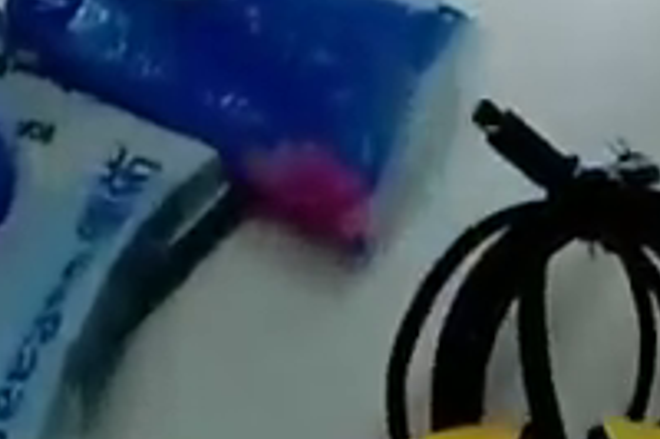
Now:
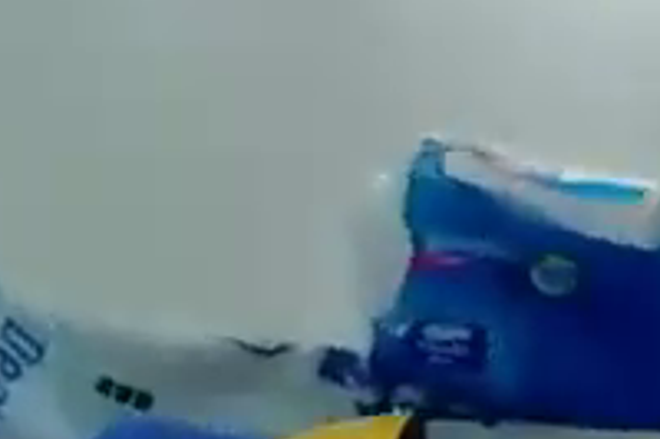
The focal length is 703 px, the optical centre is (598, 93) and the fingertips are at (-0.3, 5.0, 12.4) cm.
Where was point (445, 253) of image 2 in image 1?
out of view
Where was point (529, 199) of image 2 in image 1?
out of view
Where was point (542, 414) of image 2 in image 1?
[113, 95]
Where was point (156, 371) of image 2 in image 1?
out of view
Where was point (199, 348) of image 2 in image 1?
out of view
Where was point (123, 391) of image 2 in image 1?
out of view
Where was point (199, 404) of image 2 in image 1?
out of view
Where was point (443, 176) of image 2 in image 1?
out of view
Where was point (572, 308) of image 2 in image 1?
[187, 11]
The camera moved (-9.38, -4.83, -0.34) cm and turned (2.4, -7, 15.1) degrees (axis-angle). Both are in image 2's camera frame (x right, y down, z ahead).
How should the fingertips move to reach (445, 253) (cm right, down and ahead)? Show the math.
Match in image 1: out of view, so can't triangulate
Estimated depth ≈ 19.6 cm
Right of the camera ≈ -4.4 cm
Down from the camera ≈ 4.6 cm
From the fingertips = (right, down, depth) - fingertips = (-4.4, 4.6, 19.6) - (-0.3, 5.0, 12.4) = (-4.1, -0.4, 7.2) cm
Between the fingers? no
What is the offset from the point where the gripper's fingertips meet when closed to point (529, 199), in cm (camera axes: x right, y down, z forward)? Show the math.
Match in image 1: out of view, so can't triangulate
Estimated depth ≈ 20.1 cm
Right of the camera = (x - centre x) · depth / focal length = (529 - 598) · 20.1 / 703 = -2.0 cm
Down from the camera = (y - centre y) · depth / focal length = (199 - 93) · 20.1 / 703 = 3.0 cm
From the fingertips = (right, down, depth) - fingertips = (-2.0, 3.0, 20.1) - (-0.3, 5.0, 12.4) = (-1.7, -2.0, 7.7) cm
Between the fingers? no
